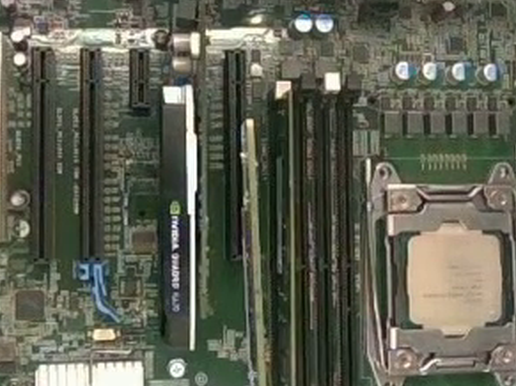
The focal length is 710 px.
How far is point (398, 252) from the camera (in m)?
0.31
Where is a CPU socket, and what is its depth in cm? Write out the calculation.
Pixel: (449, 291)
Edge pixels: (444, 187), (453, 373)
Span in the image = √((453 - 444)² + (373 - 187)²) = 186 px
Actual span ≈ 8.1 cm
Distance = focal length × actual span / span in the image = 710 × 8.1 / 186 = 30.9 cm
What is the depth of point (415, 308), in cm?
30.3
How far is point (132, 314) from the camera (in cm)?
29.6
